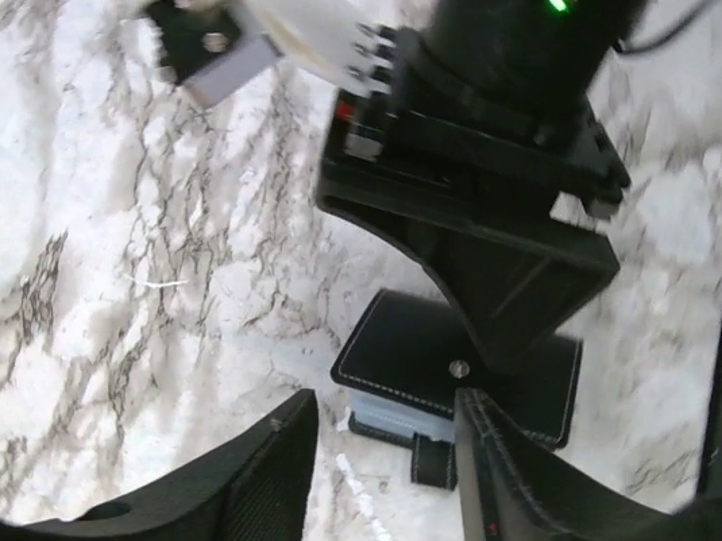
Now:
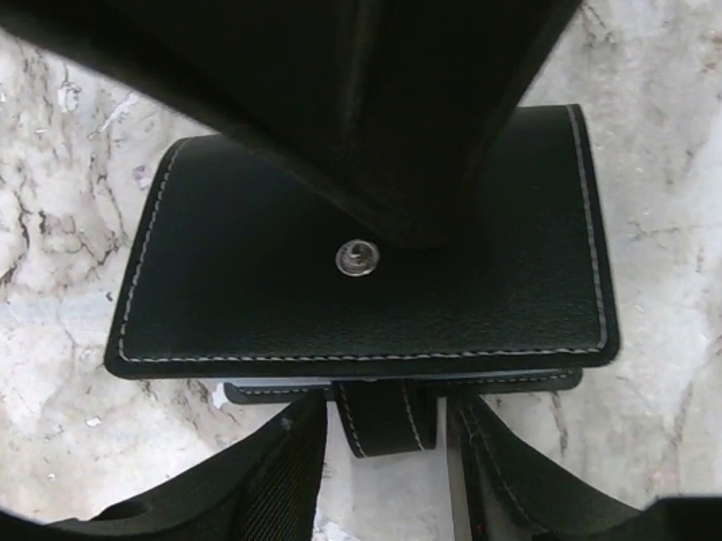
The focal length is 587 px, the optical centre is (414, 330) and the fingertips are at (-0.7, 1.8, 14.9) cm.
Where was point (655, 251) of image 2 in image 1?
[604, 429]
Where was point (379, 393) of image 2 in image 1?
[433, 446]
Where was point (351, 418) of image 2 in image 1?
[417, 455]
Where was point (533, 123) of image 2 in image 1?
[555, 342]
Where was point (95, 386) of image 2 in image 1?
[274, 395]
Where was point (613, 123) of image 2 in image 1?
[599, 355]
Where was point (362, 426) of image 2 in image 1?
[420, 462]
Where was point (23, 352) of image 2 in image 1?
[242, 363]
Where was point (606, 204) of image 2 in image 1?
[584, 395]
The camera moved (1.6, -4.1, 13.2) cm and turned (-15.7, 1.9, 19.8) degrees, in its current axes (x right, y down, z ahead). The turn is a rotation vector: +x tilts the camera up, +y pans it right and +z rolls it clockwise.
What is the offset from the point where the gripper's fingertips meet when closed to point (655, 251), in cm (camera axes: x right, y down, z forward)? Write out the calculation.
Match in image 1: (604, 429)
Lens distortion: small
Without the rotation = (604, 429) rotated by (15.7, -1.9, -19.8) degrees = (579, 203)
Shift in x = 579 - 655 = -76 px
Pixels from centre = 579 - 414 = 165 px
Depth = (focal length × move right - pixels from centre × move ahead) / shift = (587 × 1.6 - 165 × 13.2) / (-76) = (939.2 - 2178) / (-76) = -1238.8 / (-76) = 16.3 cm
Right of the camera = (x - centre x) × depth / focal length = (655 - 414) × 16.3 / 587 = 6.7 cm
Down from the camera = (y - centre y) × depth / focal length = (251 - 330) × 16.3 / 587 = -2.2 cm
From the fingertips = (right, down, depth) - fingertips = (6.7, -2.2, 16.3) - (-0.7, 1.8, 14.9) = (7.4, -4.0, 1.4) cm
Between the fingers? no
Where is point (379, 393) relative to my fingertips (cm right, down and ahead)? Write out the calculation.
Match in image 1: (433, 446)
Lens distortion: small
Without the rotation = (433, 446) rotated by (15.7, -1.9, -19.8) degrees = (424, 277)
Shift in y = 277 - 393 = -116 px
Pixels from centre = 277 - 330 = -53 px
Depth = (focal length × move down - pixels from centre × move ahead) / shift = (587 × (-4.1) - (-53) × 13.2) / (-116) = (-2406.7 - (-699.6)) / (-116) = -1707.1 / (-116) = 14.7 cm
Right of the camera = (x - centre x) × depth / focal length = (379 - 414) × 14.7 / 587 = -0.9 cm
Down from the camera = (y - centre y) × depth / focal length = (393 - 330) × 14.7 / 587 = 1.6 cm
From the fingertips = (right, down, depth) - fingertips = (-0.9, 1.6, 14.7) - (-0.7, 1.8, 14.9) = (-0.2, -0.2, -0.2) cm
Between the fingers? yes
